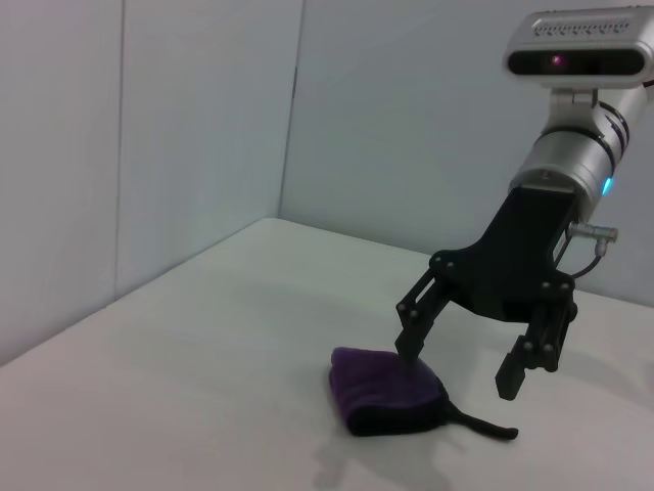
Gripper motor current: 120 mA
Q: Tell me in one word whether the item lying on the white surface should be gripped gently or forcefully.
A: Gently
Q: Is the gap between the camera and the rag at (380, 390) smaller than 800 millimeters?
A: yes
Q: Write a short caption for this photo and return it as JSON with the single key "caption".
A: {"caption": "A robot arm with a black gripper above a folded purple cloth on a white surface"}
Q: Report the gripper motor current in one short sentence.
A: The gripper motor current is 120 mA.
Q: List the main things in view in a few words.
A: Robot arm, gripper, camera, purple and black cloth item, white surface, pale walls
